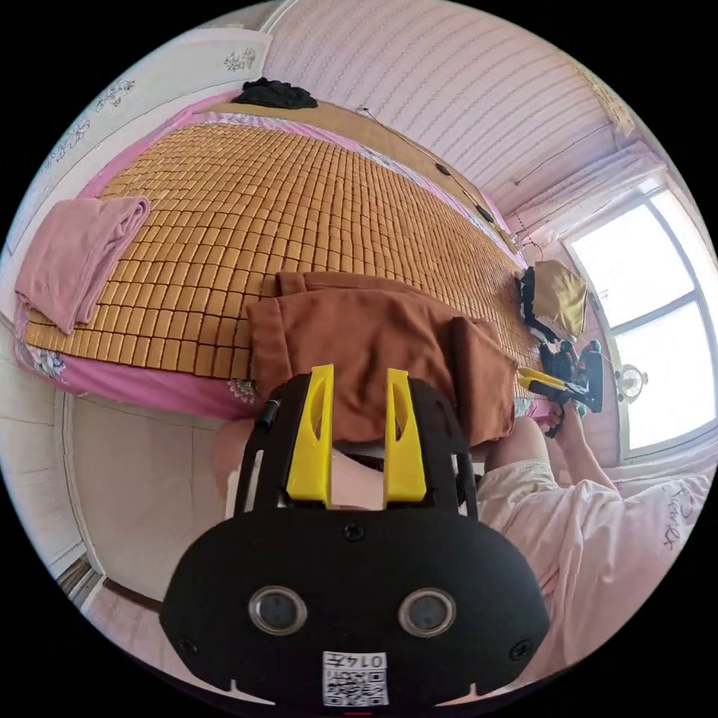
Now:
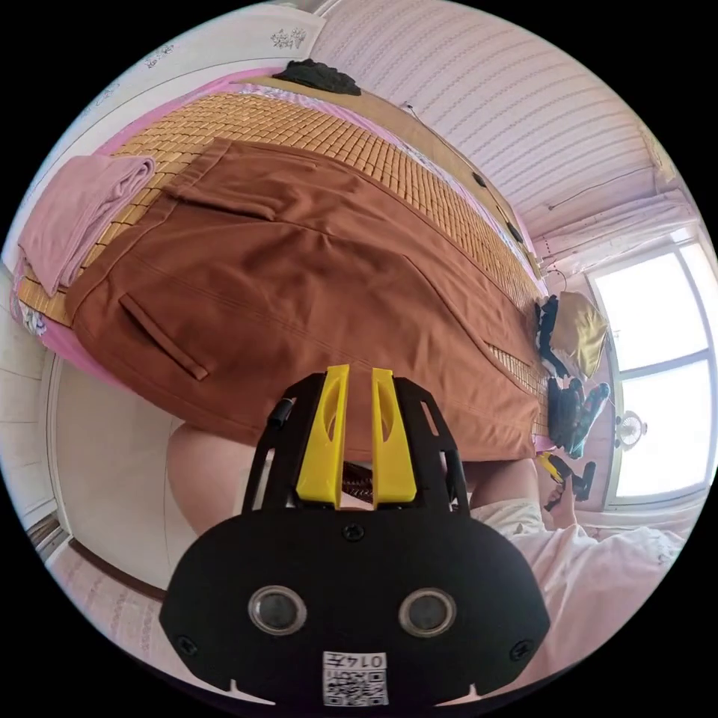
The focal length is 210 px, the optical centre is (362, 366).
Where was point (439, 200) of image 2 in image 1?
[407, 198]
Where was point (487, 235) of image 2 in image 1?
[457, 222]
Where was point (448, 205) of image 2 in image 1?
[416, 201]
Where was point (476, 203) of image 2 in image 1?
[443, 193]
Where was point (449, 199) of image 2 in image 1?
[416, 195]
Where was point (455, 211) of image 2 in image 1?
[424, 205]
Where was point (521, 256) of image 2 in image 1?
[494, 235]
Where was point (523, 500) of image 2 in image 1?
[534, 461]
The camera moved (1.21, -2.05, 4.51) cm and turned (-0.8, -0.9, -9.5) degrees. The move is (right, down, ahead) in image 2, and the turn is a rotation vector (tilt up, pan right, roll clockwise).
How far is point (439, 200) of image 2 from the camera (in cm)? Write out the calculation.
Same point in image 1: (407, 198)
Lens distortion: too large to triangulate
Estimated depth: about 57.0 cm
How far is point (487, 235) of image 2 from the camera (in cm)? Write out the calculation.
Same point in image 1: (457, 222)
Lens distortion: too large to triangulate
Estimated depth: about 72.8 cm
